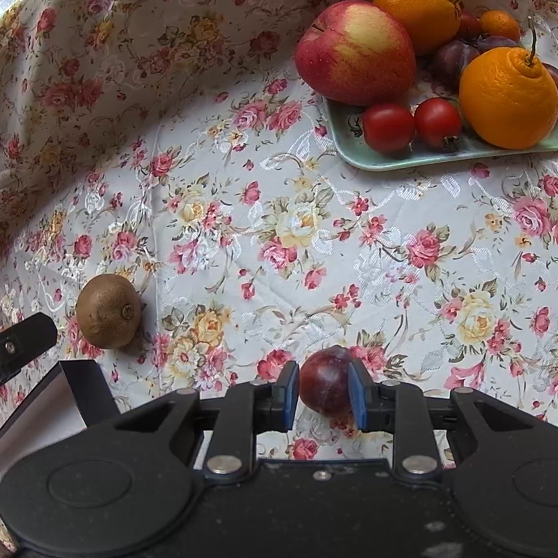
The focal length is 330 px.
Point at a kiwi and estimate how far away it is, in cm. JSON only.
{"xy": [109, 310], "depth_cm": 17.9}
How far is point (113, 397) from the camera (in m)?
0.208
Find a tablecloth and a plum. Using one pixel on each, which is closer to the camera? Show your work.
Tablecloth: pixel (297, 244), depth ~ 20.2 cm
Plum: pixel (326, 379), depth ~ 16.2 cm
Comparison: 16.2 < 20.2
Answer: plum
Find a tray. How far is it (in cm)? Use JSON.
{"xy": [351, 143], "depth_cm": 20.3}
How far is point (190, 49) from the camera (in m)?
0.196
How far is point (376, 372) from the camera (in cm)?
18.5
